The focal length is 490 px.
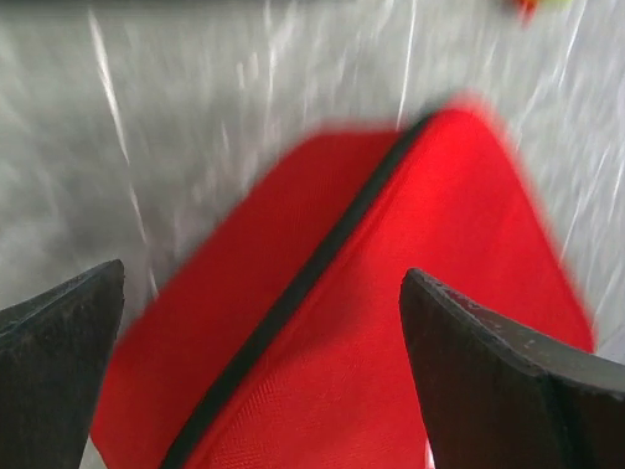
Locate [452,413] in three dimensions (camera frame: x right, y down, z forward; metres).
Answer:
(0.030, 0.039, 0.108)

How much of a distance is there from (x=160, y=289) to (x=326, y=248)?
102 mm

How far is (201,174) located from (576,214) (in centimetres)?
42.8

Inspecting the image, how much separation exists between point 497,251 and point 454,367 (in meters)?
0.142

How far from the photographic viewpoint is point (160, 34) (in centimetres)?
21.8

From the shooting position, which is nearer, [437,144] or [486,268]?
[437,144]

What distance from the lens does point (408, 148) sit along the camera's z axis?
0.640ft

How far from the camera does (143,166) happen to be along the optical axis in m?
0.222

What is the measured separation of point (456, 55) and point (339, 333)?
26.3 centimetres

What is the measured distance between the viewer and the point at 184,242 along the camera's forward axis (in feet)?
0.790

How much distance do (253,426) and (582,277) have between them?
49.9 cm

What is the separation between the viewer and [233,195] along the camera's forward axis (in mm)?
255

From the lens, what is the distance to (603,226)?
56.7 cm

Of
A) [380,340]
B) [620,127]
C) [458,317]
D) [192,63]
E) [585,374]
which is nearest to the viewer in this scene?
[585,374]

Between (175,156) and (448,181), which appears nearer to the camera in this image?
(448,181)

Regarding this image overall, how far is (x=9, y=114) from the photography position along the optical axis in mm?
184

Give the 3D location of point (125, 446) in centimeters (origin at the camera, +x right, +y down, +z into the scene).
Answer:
(-6.8, 7.7, 17.5)

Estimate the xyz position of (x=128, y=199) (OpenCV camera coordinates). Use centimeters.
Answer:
(-8.5, -1.6, 21.9)

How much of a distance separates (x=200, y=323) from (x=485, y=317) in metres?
0.124

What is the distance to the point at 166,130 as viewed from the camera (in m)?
0.227

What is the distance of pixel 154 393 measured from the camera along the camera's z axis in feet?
0.592

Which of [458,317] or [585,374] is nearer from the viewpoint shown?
[585,374]

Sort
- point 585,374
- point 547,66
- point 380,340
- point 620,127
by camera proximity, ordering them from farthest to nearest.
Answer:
point 620,127 → point 547,66 → point 380,340 → point 585,374
